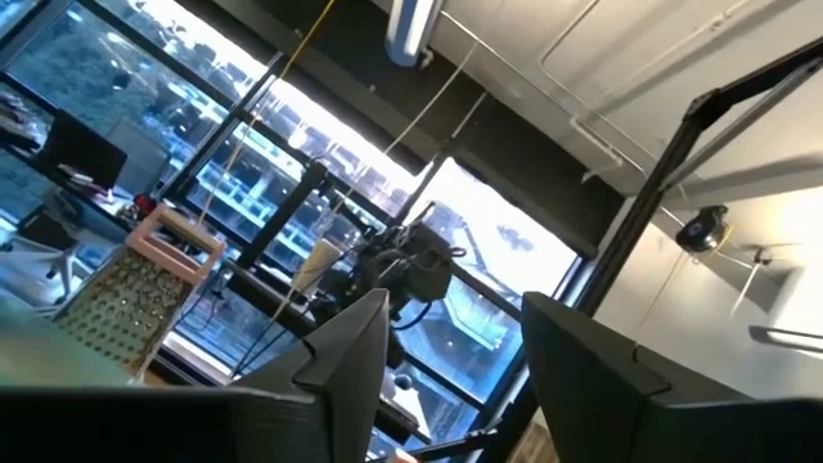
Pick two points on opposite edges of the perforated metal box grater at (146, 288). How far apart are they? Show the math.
Physical size ~ 10.8 cm
Opposite edges: (108, 263), (177, 309)
Size in pixels = sqrt((177 - 108)**2 + (309 - 263)**2) = 83 px
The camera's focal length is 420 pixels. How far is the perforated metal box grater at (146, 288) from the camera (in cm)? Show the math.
Depth = focal length * physical size / size in pixels = 420 * 10.8 / 83 = 54.7 cm
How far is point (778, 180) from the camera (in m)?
2.428
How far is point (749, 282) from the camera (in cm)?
289.9
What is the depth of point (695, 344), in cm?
293.9
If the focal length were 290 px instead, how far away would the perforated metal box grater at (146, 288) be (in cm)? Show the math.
Depth = focal length * physical size / size in pixels = 290 * 10.8 / 83 = 37.7 cm
